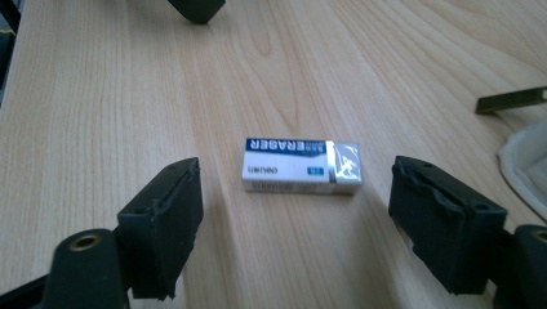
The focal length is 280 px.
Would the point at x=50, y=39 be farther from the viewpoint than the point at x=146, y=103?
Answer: yes
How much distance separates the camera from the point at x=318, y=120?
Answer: about 128 mm
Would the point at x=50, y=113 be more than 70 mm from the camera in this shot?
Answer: yes
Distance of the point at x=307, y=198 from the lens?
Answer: about 109 mm
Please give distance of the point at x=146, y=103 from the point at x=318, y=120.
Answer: about 81 mm
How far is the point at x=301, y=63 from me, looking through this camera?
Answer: about 146 mm
